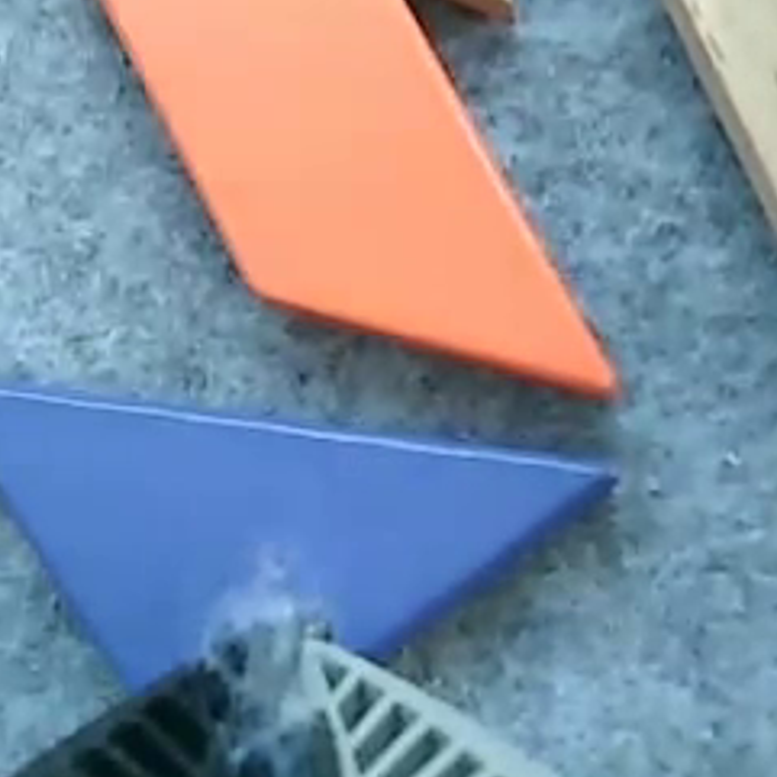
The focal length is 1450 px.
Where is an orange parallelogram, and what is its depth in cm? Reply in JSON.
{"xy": [346, 178], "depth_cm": 13.5}
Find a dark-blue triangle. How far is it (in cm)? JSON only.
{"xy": [175, 520], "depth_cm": 13.4}
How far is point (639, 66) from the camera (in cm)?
14.0
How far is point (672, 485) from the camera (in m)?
0.136
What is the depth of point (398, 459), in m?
0.131
